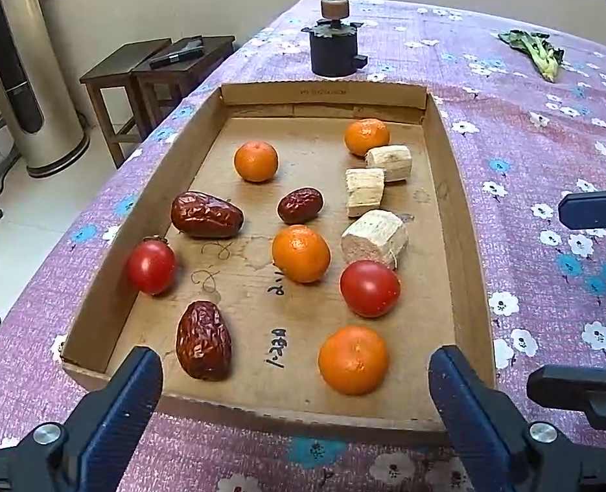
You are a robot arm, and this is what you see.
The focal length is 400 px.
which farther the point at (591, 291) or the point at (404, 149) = The point at (404, 149).
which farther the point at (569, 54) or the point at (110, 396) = The point at (569, 54).
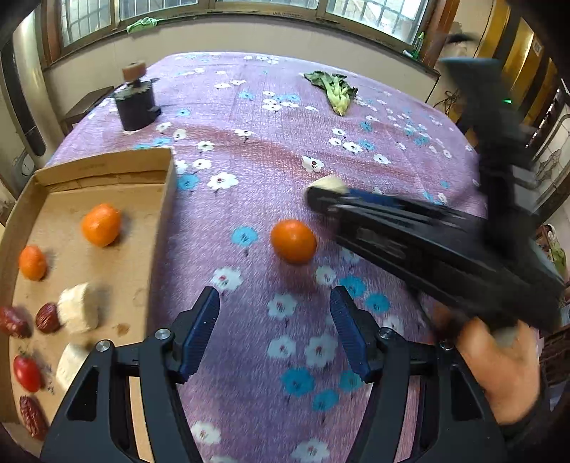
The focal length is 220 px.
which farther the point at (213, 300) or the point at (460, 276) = The point at (213, 300).
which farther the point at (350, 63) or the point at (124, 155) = The point at (350, 63).
